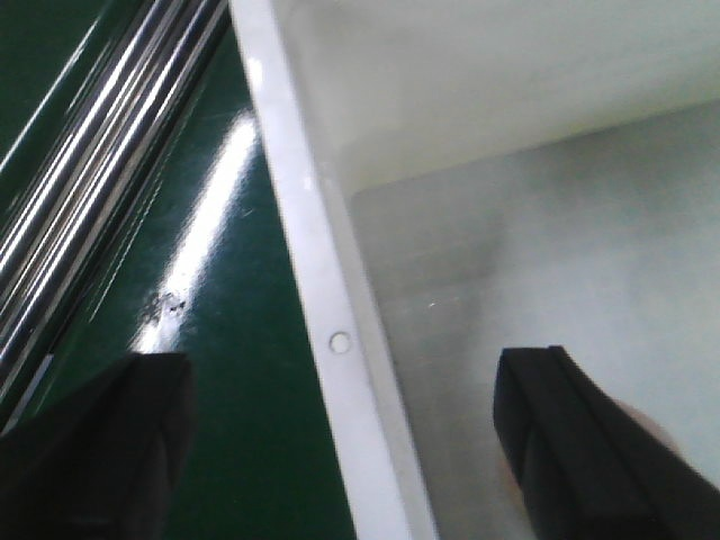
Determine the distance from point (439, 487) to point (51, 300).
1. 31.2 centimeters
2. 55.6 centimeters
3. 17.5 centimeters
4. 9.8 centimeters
1

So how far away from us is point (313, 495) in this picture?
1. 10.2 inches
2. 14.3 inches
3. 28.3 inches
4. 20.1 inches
2

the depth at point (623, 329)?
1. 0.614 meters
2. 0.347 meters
2

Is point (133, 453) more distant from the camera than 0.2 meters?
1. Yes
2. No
2

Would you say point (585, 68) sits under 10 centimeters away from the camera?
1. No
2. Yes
1

